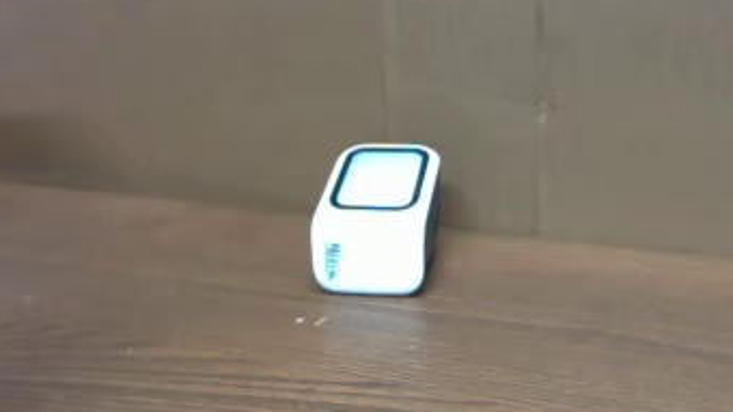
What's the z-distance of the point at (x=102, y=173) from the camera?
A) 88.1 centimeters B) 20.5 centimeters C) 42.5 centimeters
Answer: A
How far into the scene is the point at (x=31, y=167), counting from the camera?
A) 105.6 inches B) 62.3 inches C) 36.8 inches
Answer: C
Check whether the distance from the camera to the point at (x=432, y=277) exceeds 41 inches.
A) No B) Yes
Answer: A
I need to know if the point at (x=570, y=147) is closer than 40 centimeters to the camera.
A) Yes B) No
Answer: B
